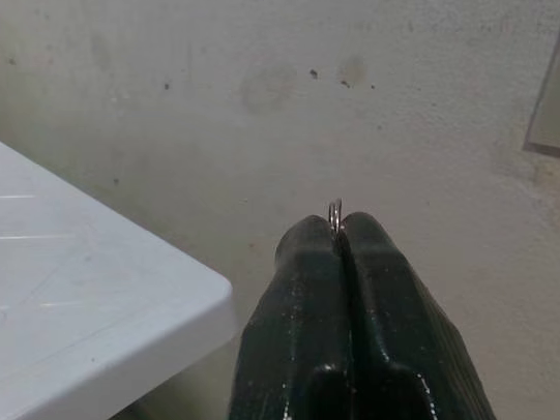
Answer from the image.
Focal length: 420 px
Question: Pixel (86, 209) is further than pixel (441, 127) by how much?
Answer: About 5.6 inches further away.

Question: What's the distance to pixel (462, 133) from the camera position?
Answer: It's about 11.7 inches away.

Question: How far away from the viewer does pixel (488, 243) sit?
Answer: Somewhere near 12.0 inches.

Question: If I'm looking through this camera, how far away is pixel (41, 299)?
Answer: That's 12.1 inches.

Question: Need depth of pixel (93, 271) from the camera.
Answer: Roughly 13.4 inches.

Question: Tell me the distance from the viewpoint to pixel (441, 68).
Answer: Maybe 11.6 inches.

Question: I'm wondering how far pixel (86, 209) is from pixel (41, 299).
Answer: ~6.2 inches

Question: Using depth, how far is pixel (462, 133) from pixel (488, 243)?
Answer: It's about 3.3 inches.

